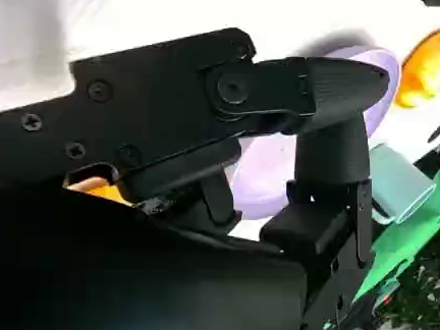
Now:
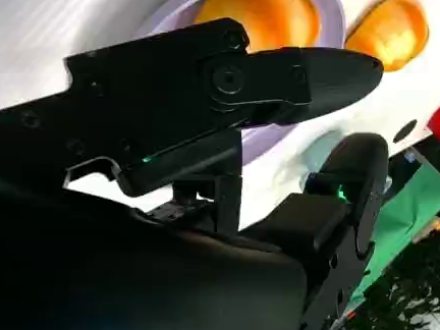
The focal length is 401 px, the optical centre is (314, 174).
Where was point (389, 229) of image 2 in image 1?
[421, 220]
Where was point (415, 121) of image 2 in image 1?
out of view
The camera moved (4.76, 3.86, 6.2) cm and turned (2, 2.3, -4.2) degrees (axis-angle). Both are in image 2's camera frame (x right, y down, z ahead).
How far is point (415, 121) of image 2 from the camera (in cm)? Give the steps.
Match in image 1: out of view, so can't triangulate
Depth by eye: about 71.4 cm
